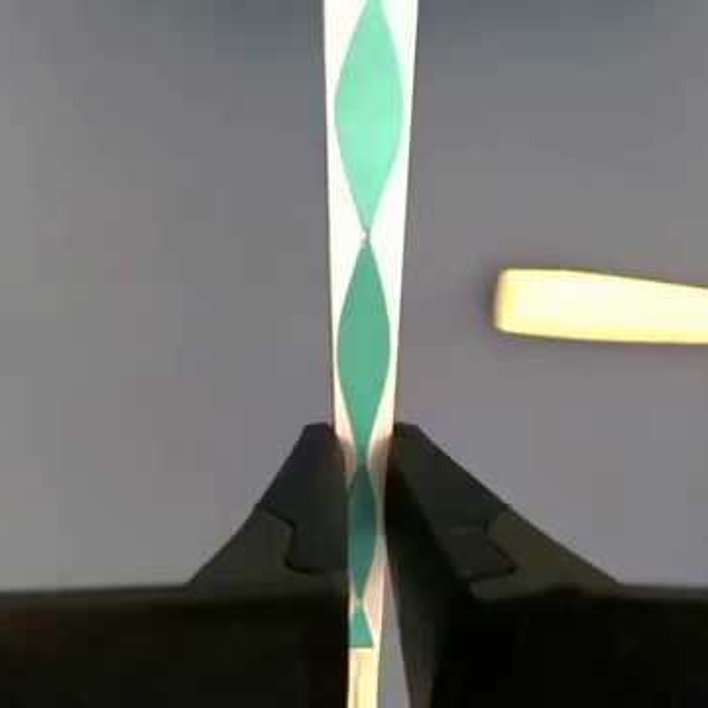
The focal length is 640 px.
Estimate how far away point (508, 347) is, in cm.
20.2
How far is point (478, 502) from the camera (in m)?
0.07
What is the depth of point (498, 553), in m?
0.06
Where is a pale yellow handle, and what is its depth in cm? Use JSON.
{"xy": [555, 303], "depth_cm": 19.1}
